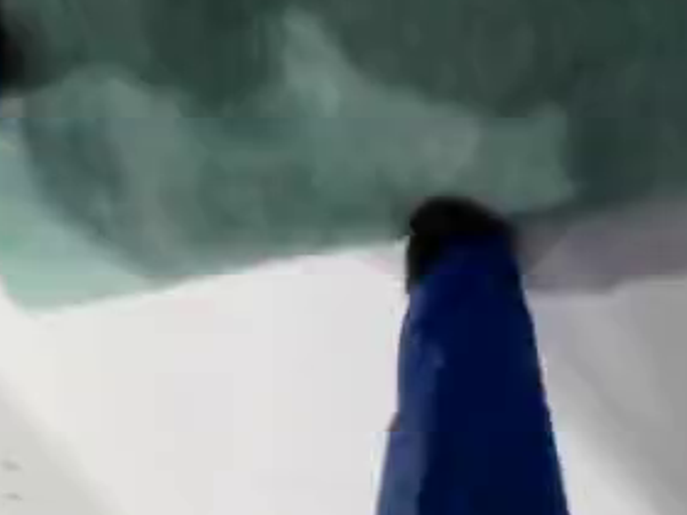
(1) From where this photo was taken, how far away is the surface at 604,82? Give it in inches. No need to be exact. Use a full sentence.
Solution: The camera's distance to the surface at 604,82 comes out to 5 in.
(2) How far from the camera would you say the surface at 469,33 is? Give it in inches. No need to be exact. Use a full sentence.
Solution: The camera sees the surface at 469,33 at a depth of 5 in.
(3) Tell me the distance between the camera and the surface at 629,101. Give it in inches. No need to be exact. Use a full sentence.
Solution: The surface at 629,101 appears at a camera distance of 5 in.
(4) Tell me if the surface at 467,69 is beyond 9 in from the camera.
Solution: no
